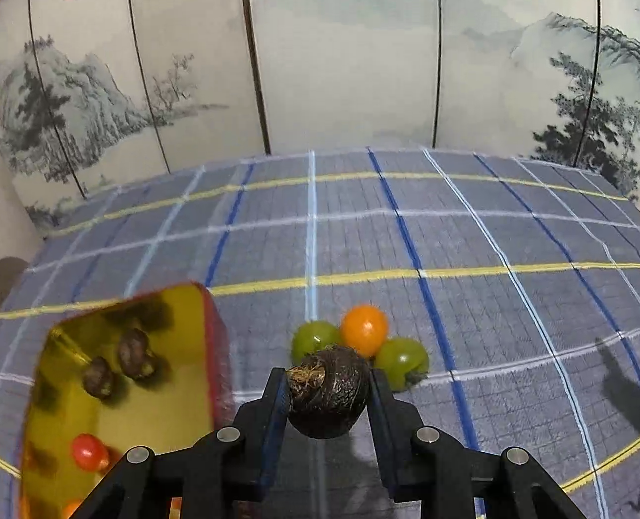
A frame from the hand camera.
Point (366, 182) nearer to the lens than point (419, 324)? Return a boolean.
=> False
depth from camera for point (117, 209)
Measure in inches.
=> 18.6
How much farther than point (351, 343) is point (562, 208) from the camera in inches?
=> 6.9
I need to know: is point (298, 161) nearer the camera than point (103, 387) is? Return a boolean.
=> False
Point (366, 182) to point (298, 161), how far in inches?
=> 5.7
